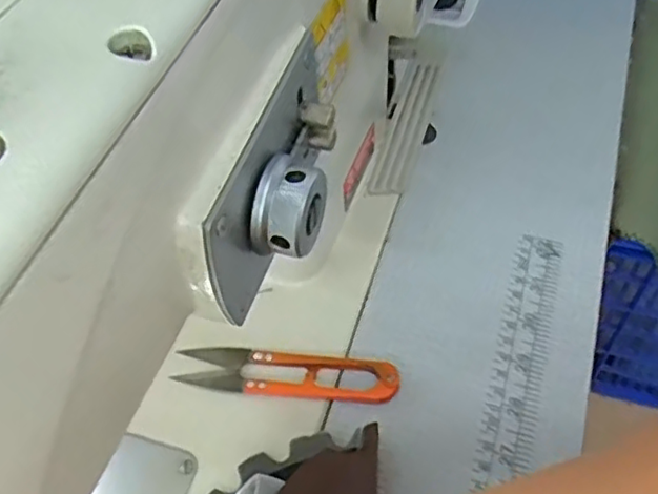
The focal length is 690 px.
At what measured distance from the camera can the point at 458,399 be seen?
1.168ft

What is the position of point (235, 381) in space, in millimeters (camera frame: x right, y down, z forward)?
(-49, 71, 364)

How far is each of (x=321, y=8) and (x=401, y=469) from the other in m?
0.216

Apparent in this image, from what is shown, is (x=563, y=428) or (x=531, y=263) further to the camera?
(x=531, y=263)

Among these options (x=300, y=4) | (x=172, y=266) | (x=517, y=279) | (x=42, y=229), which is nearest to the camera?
(x=42, y=229)

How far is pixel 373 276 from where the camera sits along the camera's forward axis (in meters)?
0.400

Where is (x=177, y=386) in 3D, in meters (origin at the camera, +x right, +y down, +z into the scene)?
(-0.081, 0.074, 0.366)

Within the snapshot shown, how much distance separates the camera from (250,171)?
9.70 inches

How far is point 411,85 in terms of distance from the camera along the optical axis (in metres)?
0.393

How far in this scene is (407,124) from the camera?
1.209 ft

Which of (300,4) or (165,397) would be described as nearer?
(300,4)

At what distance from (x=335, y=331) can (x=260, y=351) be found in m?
0.043

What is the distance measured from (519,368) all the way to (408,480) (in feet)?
0.278

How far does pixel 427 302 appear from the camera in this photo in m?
0.389

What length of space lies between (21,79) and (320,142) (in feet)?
0.446

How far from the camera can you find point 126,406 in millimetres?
224

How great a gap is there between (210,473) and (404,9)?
0.799 ft

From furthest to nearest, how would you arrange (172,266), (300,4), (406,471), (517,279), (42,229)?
(517,279) > (406,471) > (300,4) > (172,266) > (42,229)

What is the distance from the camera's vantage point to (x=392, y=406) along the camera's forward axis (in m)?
0.353

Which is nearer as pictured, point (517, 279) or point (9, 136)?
point (9, 136)

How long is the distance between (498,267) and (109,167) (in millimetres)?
276

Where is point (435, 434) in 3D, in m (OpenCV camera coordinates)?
(0.054, 0.094, 0.345)

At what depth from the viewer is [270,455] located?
0.343 meters
